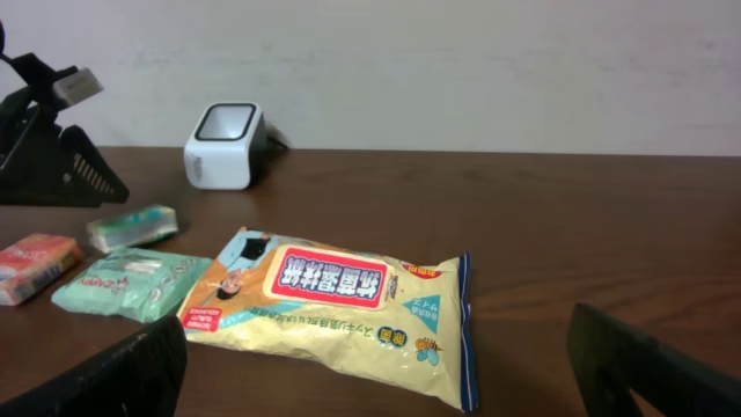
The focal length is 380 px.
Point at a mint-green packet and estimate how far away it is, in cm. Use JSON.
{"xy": [134, 284], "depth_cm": 30.4}
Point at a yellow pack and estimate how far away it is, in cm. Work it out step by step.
Position in the image: (294, 297)
Edges: (209, 266), (468, 332)
Size in pixels = √((468 − 209)² + (332 − 266)²) = 267 px
True size ≈ 20.0 cm
Distance from the camera = focal length × true size / size in pixels = 380 × 20.0 / 267 = 28.5 cm
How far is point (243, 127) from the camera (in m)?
0.496
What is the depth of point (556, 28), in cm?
48.7
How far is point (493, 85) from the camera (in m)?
0.533
